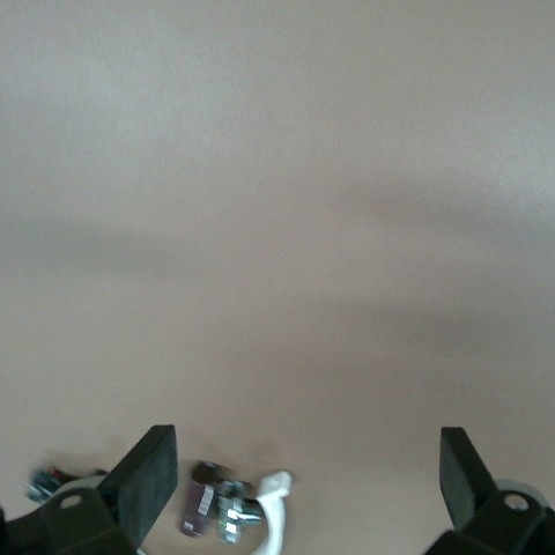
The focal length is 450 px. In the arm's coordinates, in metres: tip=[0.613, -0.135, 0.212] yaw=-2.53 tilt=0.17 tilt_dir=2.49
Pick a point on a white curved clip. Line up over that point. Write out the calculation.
White curved clip: pixel (275, 486)
Going straight down, the gripper lands at: (310, 292)
Error right in the image ≈ -0.039 m
Error up in the image ≈ -0.181 m
Image right, in the arm's axes = (cos(yaw), sin(yaw)) = (cos(-2.53), sin(-2.53)) = (-0.819, -0.574)
Image up, in the arm's axes = (-sin(yaw), cos(yaw)) = (0.574, -0.819)
Move = error right × image right + error up × image up = -0.039 × (-0.819, -0.574) + (-0.181) × (0.574, -0.819) = (-0.072, 0.171) m
New position = tip + move = (0.613, -0.135) + (-0.072, 0.171) = (0.541, 0.036) m
Distance to move = √((-0.072)² + 0.171²) = 0.186 m
Lined up before moving (within 0.02 m)? 0.186 ≥ 0.02, so no
